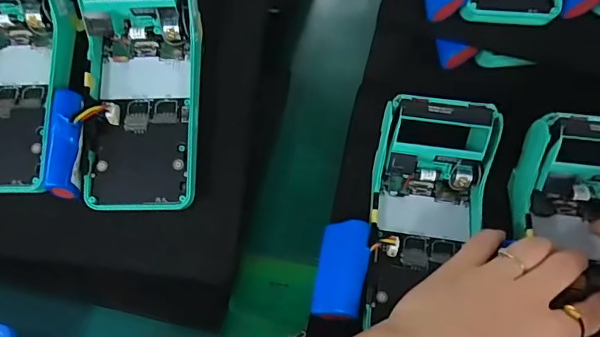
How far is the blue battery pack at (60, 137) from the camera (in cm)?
29.3
